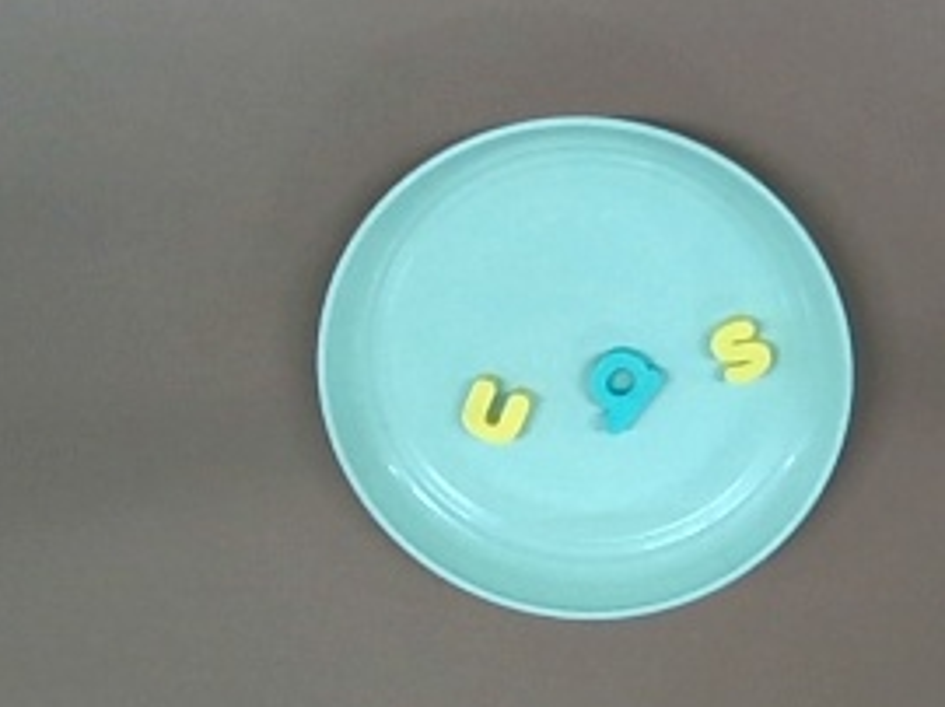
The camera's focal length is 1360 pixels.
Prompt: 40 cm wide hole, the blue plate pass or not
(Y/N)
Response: Y.

